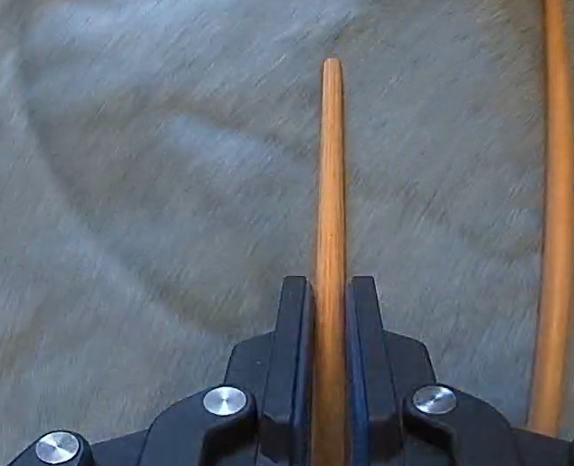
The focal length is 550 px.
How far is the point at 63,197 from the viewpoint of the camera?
13.7cm

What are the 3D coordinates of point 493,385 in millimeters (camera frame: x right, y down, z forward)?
(51, 40, 127)

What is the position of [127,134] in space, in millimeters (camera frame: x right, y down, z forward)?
(-44, -26, 142)

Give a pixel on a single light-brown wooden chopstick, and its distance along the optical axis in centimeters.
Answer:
(332, 184), 13.8 centimeters

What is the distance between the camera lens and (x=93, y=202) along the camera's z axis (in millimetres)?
137

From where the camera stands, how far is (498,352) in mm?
129

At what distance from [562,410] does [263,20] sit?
0.454ft

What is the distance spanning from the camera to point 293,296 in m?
0.116

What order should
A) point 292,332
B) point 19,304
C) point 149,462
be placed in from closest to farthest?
point 149,462 < point 292,332 < point 19,304

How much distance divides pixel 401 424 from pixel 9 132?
129 mm

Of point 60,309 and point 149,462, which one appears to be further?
point 60,309

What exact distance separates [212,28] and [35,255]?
0.268 ft

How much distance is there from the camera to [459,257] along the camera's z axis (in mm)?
135

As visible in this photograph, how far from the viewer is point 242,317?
13.1 centimetres

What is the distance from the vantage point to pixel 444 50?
0.494ft

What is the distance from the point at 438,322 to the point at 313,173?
5.0cm

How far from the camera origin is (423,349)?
97mm
